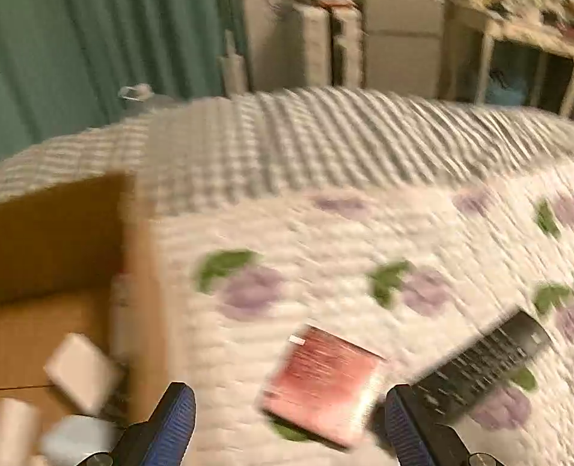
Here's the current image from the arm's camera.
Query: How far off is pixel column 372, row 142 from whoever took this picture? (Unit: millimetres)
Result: 364 millimetres.
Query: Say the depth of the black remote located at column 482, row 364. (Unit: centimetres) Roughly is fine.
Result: 22 centimetres.
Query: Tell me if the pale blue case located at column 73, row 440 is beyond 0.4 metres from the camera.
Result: Nope.
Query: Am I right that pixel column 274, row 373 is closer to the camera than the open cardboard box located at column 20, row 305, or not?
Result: Yep.
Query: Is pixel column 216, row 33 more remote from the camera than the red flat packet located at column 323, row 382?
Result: Yep.
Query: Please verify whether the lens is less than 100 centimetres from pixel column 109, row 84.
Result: Nope.
